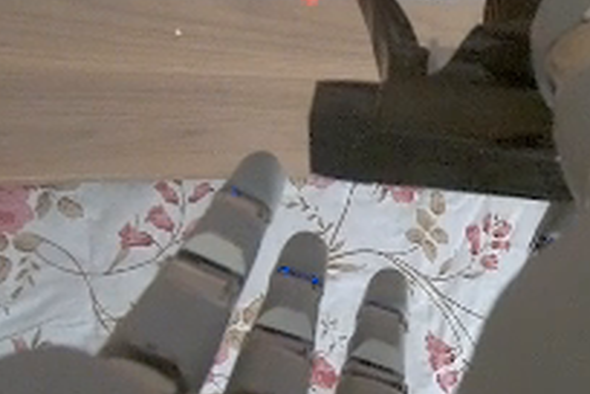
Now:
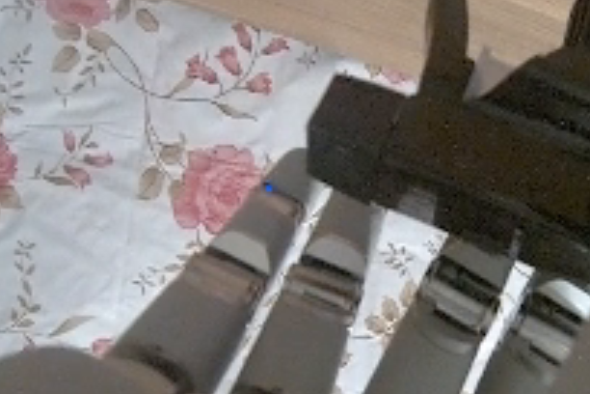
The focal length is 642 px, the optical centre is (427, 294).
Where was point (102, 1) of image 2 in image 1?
[22, 203]
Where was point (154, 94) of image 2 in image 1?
[94, 274]
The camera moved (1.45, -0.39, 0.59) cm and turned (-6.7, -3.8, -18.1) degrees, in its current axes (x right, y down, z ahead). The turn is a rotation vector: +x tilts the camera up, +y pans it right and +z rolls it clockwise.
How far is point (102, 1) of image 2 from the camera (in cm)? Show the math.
Match in image 1: (22, 203)
Lens distortion: small, but non-square pixels can throw off triangulation
Depth ≈ 56.9 cm
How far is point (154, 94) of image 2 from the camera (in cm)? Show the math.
Match in image 1: (94, 274)
Lens distortion: small, but non-square pixels can throw off triangulation
Depth ≈ 57.9 cm
